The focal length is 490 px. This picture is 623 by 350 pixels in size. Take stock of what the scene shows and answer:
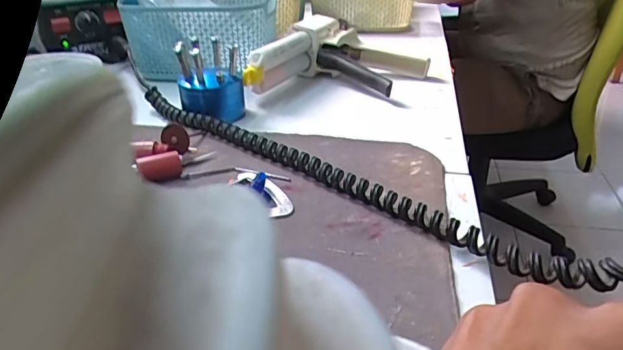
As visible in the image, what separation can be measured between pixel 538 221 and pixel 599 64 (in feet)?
2.064

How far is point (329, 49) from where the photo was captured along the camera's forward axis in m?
0.533

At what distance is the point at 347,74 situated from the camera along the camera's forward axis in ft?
1.705

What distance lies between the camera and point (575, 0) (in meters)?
1.063

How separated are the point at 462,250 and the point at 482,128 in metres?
0.988

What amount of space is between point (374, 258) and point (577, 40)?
107.1 centimetres

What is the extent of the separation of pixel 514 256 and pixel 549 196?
156.7cm

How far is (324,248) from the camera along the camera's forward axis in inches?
10.96

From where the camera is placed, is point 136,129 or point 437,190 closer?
point 437,190

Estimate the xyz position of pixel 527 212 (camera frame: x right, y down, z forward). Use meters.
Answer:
(0.699, 0.121, 1.582)

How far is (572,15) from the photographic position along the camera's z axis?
106.8cm

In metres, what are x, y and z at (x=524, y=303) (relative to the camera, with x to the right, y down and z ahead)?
(0.058, 0.035, 0.134)

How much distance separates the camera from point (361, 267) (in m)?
0.263

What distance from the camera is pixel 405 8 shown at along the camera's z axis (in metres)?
0.737

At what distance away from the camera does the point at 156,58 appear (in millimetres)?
534

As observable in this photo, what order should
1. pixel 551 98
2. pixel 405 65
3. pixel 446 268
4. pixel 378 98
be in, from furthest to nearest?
pixel 551 98 > pixel 405 65 > pixel 378 98 > pixel 446 268

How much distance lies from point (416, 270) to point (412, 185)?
0.302ft

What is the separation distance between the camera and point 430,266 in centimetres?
26.2

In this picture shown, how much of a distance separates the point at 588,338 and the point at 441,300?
134 mm

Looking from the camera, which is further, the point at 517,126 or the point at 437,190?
the point at 517,126

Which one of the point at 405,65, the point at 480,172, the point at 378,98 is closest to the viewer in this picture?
the point at 378,98

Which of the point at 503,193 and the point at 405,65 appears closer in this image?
the point at 405,65

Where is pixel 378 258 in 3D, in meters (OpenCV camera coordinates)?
(0.037, 0.046, 0.269)
